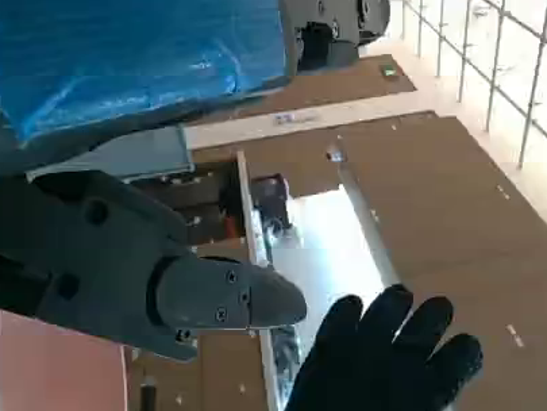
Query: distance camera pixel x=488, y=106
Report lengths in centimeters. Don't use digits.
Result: Three hundred sixty-four centimetres.
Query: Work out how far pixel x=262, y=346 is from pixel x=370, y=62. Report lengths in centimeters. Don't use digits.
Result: Two hundred ninety-three centimetres.
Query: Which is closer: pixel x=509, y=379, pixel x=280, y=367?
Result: Pixel x=509, y=379.
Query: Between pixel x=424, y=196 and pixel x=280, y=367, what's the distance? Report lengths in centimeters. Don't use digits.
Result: One hundred twenty-six centimetres.
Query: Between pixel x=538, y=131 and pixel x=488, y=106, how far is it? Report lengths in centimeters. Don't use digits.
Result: Forty-five centimetres.
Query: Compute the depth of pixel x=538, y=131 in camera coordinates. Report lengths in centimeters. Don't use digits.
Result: Three hundred thirty centimetres.
